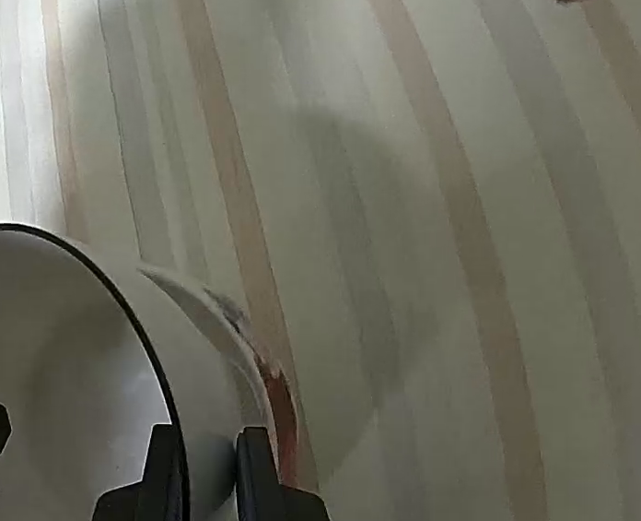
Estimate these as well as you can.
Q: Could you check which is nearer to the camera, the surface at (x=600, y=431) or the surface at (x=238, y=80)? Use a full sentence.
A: Weighing the surface at (x=600, y=431) against the surface at (x=238, y=80) for camera distance, the nearer is the surface at (x=600, y=431).
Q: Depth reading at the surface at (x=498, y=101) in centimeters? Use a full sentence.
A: The surface at (x=498, y=101) has a depth from the camera of 19.7 cm.
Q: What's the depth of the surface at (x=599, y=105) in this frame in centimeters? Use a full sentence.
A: The distance from the camera to the surface at (x=599, y=105) is 18.5 cm.
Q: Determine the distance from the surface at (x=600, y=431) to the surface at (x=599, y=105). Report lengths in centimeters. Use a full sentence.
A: Taking depth into account, the surface at (x=600, y=431) and the surface at (x=599, y=105) are 11.2 cm apart.
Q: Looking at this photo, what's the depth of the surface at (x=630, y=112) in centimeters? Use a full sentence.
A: The depth at the surface at (x=630, y=112) is 18.1 cm.
